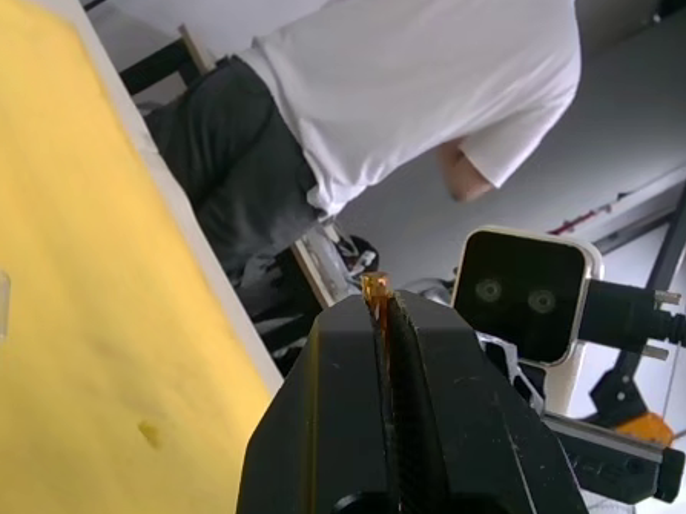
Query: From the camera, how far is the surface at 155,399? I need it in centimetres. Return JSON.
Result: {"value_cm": 35.8}
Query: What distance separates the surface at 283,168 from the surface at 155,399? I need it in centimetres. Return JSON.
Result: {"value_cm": 78.0}
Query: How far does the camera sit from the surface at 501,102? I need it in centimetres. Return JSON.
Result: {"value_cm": 112.9}
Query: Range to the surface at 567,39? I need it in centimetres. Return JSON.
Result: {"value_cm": 111.1}
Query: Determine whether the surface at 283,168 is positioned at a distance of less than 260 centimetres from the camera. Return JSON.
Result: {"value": true}
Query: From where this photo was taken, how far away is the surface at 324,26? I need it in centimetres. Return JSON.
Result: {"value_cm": 110.2}
